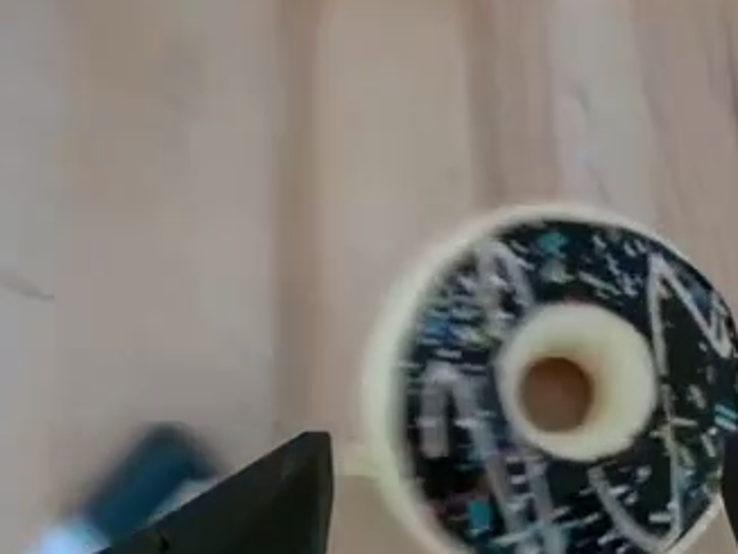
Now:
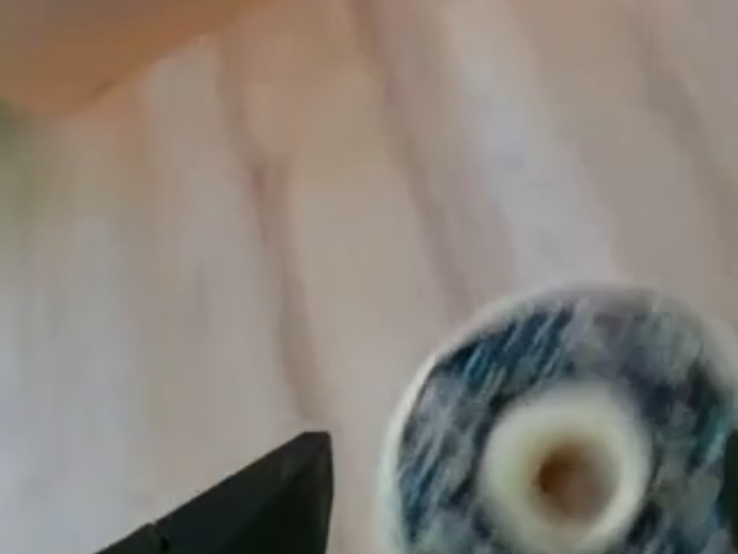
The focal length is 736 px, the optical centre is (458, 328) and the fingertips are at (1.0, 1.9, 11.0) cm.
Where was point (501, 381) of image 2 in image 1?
[545, 277]
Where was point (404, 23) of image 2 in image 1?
out of view
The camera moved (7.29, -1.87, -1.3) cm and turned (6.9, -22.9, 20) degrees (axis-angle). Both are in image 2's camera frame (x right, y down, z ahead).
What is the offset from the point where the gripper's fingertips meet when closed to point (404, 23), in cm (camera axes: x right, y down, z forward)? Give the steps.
Match in image 1: out of view, so can't triangulate
Depth ≈ 22.1 cm
Right of the camera = (x - centre x) × depth / focal length = (404 - 458) × 22.1 / 736 = -1.6 cm
Down from the camera = (y - centre y) × depth / focal length = (23 - 328) × 22.1 / 736 = -9.2 cm
Offset = (right, down, depth) - fingertips = (-1.6, -9.2, 22.1) - (1.0, 1.9, 11.0) = (-2.6, -11.1, 11.1) cm
Between the fingers? no
